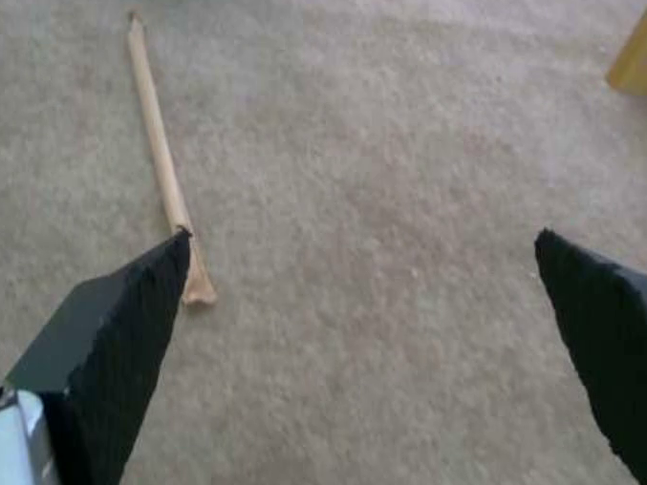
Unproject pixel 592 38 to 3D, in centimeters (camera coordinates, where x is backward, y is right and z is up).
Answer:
(-75.2, 44.3, 25.3)

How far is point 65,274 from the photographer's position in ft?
0.976

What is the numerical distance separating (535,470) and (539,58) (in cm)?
50.2

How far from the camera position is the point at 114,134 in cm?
37.1

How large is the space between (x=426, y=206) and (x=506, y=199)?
95 mm

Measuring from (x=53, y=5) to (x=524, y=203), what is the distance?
18.90 inches

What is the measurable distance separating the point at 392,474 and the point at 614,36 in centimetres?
78.1

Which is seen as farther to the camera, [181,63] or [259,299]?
[181,63]

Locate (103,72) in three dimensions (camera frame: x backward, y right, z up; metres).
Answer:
(-0.407, -0.194, 0.113)

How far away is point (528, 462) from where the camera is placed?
303mm

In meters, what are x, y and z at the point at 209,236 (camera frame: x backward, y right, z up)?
(-0.341, -0.085, 0.003)

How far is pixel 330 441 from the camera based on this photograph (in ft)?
0.916

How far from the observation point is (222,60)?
18.12 inches

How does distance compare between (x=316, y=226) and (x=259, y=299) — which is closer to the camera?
(x=259, y=299)

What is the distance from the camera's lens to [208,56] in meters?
0.458

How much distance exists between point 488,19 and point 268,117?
1.387 feet

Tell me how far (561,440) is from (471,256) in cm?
13.1

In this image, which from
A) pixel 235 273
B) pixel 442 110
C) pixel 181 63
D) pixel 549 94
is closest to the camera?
pixel 235 273

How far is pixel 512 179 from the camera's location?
0.478 m

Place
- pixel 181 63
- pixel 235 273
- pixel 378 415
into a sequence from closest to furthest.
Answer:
pixel 378 415
pixel 235 273
pixel 181 63

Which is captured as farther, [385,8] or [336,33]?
[385,8]

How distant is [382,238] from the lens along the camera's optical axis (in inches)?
15.12

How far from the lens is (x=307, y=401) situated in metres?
0.290
